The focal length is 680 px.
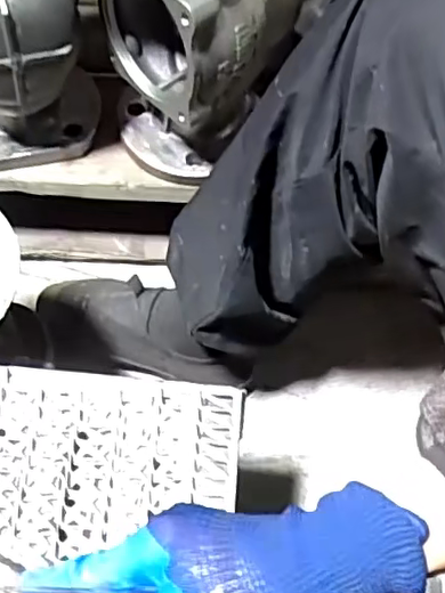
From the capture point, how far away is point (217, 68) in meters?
0.574

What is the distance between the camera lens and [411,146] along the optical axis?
372 millimetres

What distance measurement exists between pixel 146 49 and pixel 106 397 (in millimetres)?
345

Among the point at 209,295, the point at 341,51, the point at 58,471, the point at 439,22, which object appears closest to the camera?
the point at 439,22

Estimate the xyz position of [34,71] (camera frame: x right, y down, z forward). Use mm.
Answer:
(-157, -185, 576)

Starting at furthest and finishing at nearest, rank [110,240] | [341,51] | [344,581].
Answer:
[110,240], [341,51], [344,581]

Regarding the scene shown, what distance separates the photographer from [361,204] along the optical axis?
43.6 cm

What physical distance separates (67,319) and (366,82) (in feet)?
1.375

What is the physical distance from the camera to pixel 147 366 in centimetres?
70.0

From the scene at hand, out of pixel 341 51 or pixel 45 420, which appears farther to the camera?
pixel 45 420

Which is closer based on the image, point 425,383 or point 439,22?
point 439,22

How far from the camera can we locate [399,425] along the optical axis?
70.8cm

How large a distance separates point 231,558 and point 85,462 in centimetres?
20.0

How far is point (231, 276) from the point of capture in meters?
0.523

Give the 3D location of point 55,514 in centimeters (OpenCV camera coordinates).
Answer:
(-11.1, 14.6, 43.6)

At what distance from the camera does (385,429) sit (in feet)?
2.324

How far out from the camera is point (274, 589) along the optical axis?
277 millimetres

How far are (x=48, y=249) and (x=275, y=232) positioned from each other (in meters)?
0.356

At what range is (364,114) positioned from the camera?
1.261 feet

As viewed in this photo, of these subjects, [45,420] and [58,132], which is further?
[58,132]

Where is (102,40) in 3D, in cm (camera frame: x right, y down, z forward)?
(-13.5, -28.0, 77.7)

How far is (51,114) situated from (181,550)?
516 millimetres

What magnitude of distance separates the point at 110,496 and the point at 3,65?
0.354 meters
